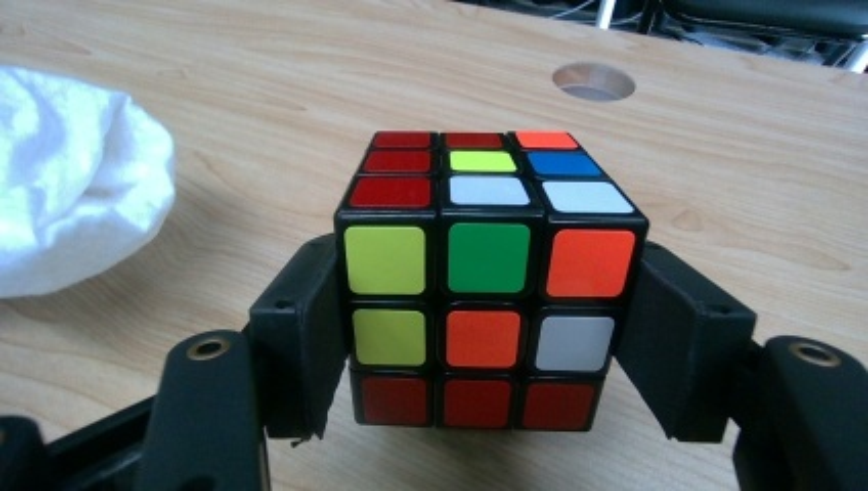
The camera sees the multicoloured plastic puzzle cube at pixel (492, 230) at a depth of 77 millimetres.
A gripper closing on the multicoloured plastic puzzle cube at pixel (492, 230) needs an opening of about 53 millimetres.
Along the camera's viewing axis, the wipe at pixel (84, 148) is 120 millimetres out.
